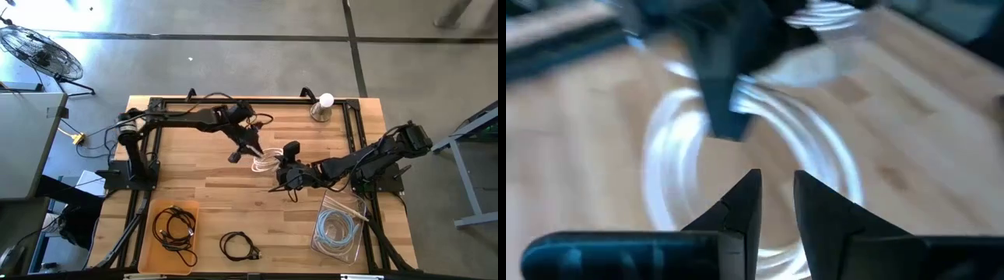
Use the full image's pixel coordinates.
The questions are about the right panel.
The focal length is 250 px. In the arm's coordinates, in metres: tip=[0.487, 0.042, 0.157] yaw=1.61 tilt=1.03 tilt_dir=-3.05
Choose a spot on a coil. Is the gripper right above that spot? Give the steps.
Coil: pixel (762, 133)
Going straight down, the gripper lands at: (784, 265)
Error right in the picture ≈ -0.015 m
Error up in the picture ≈ 0.145 m
Picture right, in the arm's axes = (cos(yaw), sin(yaw)) = (cos(1.61), sin(1.61)) = (-0.039, 0.999)
Picture up, in the arm's axes = (-sin(yaw), cos(yaw)) = (-0.999, -0.039)
Move = error right · picture right + error up · picture up = -0.015 · (-0.039, 0.999) + 0.145 · (-0.999, -0.039) = (-0.144, -0.021) m
Target = tip + move = (0.487, 0.042) + (-0.144, -0.021) = (0.343, 0.021) m
Distance to move = √((-0.144)² + (-0.021)²) = 0.146 m
Lined up (within 0.02 m)? 0.146 ≥ 0.02, so no
